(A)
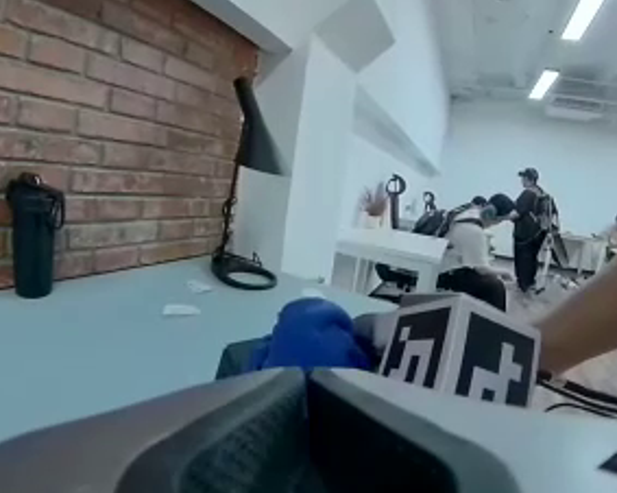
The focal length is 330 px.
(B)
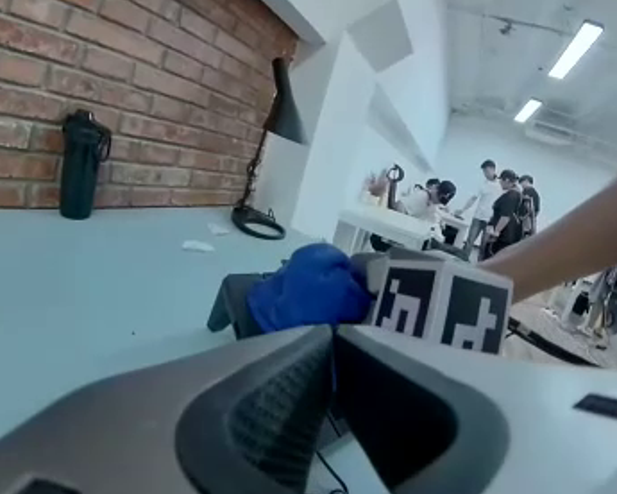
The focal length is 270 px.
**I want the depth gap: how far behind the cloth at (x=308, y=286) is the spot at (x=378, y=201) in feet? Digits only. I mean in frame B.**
7.0

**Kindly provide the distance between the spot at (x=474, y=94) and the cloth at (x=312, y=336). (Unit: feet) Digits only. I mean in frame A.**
19.6

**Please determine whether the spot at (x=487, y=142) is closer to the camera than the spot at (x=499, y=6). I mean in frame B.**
nope

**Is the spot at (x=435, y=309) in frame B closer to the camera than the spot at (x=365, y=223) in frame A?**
yep

